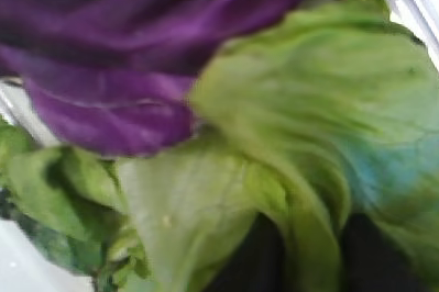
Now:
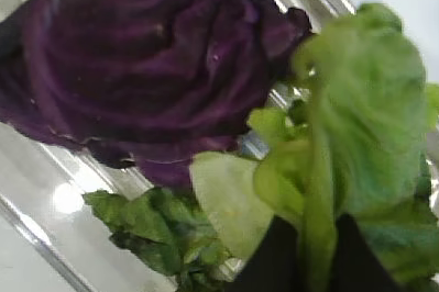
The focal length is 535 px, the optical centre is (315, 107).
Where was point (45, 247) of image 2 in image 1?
out of view
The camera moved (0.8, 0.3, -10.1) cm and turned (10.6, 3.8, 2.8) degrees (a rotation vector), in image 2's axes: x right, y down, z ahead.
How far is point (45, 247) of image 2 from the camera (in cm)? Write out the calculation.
Same point in image 1: out of view, so can't triangulate
Depth ~ 23.5 cm
